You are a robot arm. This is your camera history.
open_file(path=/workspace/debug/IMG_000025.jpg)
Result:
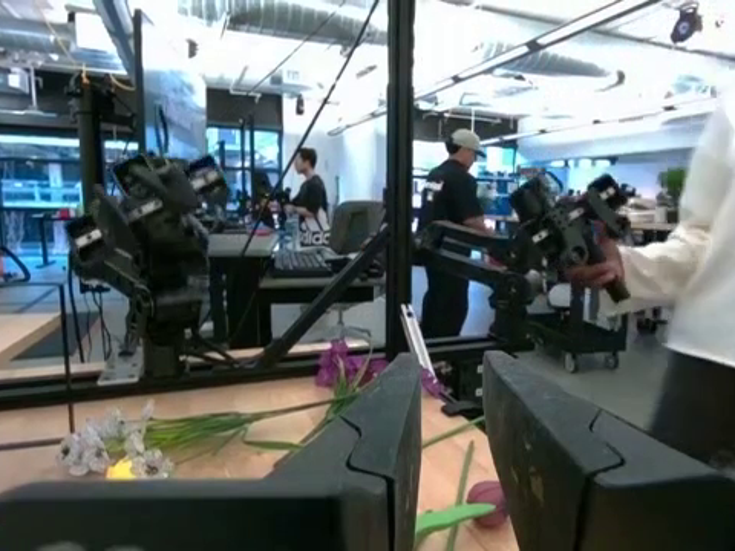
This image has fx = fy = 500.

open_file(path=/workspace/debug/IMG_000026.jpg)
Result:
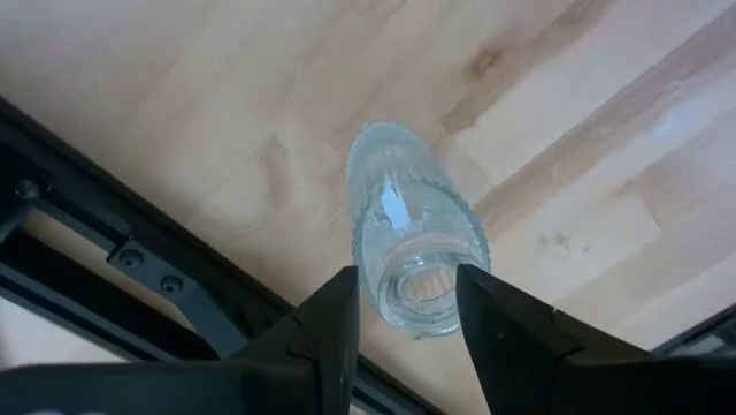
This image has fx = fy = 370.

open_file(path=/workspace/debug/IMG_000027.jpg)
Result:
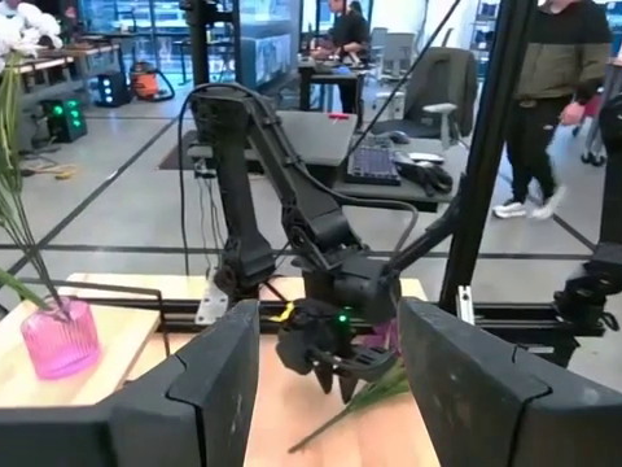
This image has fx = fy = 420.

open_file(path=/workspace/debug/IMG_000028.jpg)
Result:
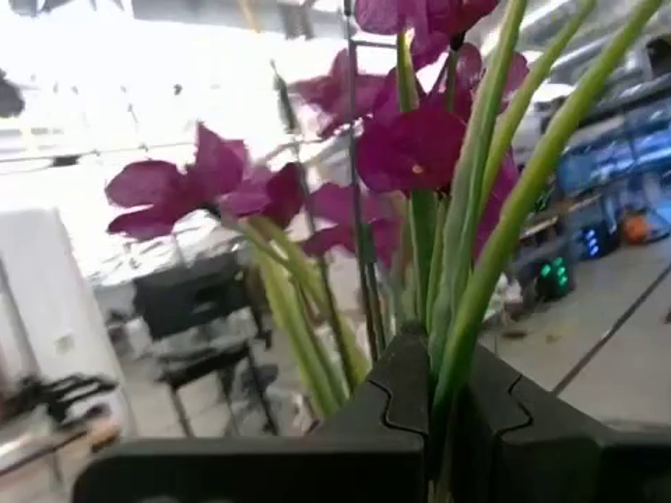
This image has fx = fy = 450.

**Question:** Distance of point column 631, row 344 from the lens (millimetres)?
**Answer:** 3119mm

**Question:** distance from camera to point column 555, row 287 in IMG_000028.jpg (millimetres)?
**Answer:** 4693mm

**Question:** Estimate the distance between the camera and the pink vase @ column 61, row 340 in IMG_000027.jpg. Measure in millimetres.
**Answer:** 429mm

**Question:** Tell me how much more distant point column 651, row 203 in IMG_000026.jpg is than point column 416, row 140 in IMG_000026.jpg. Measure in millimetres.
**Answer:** 30mm

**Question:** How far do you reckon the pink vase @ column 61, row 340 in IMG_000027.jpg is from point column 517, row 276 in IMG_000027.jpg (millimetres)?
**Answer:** 2590mm

